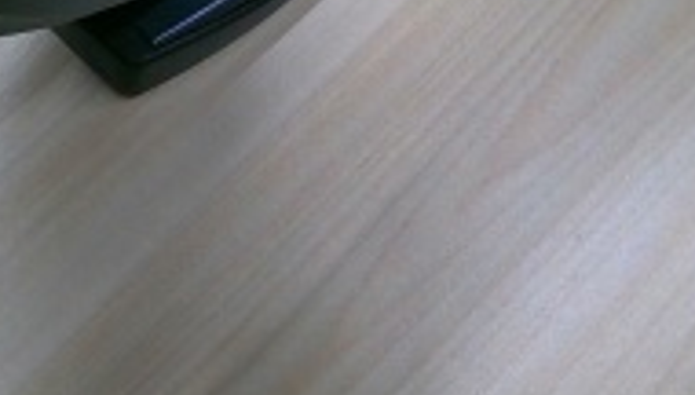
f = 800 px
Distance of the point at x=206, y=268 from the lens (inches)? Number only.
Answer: 6.2
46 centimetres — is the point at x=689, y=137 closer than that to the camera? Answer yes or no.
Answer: Yes
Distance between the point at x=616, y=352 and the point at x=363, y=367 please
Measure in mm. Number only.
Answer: 55
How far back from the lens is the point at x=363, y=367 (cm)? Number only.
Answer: 15.9
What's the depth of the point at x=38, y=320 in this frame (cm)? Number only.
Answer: 14.7
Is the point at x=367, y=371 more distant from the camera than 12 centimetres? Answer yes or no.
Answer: Yes
